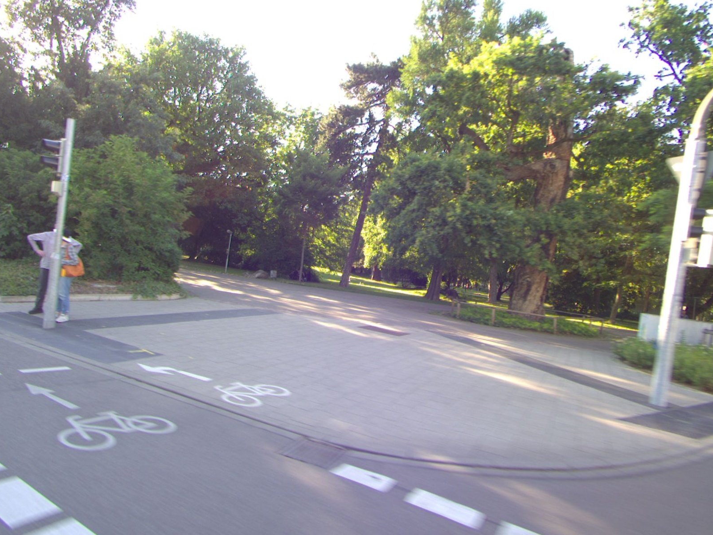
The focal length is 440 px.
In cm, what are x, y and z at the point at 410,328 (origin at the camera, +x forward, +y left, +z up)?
(1333, -164, -178)

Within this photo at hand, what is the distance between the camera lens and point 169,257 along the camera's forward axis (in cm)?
1388

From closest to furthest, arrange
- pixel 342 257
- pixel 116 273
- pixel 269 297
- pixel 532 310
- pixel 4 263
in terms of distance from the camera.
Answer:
pixel 4 263
pixel 116 273
pixel 269 297
pixel 532 310
pixel 342 257

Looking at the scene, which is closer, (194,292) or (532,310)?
(194,292)

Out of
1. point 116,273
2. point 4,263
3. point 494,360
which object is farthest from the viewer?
point 116,273

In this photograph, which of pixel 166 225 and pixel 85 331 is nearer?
pixel 85 331

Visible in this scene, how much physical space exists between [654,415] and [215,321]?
8522 mm

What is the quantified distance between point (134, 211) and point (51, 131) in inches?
212

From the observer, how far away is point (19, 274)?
10434mm

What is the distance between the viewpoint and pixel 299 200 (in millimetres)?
29116

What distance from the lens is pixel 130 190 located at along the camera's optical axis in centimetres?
1308

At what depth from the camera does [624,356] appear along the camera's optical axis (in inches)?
457

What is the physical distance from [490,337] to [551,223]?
618 cm

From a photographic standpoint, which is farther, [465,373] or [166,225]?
[166,225]

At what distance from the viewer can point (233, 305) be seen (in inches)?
523

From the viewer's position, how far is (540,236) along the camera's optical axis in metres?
17.5

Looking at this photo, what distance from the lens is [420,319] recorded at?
650 inches

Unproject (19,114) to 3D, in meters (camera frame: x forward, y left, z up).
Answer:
(15.88, 12.12, 5.27)

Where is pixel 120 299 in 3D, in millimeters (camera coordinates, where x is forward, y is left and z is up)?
(11179, 6034, -801)

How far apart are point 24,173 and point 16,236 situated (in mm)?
1896

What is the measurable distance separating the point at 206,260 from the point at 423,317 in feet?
133

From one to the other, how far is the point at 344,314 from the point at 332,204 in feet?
53.4

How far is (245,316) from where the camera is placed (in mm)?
11318
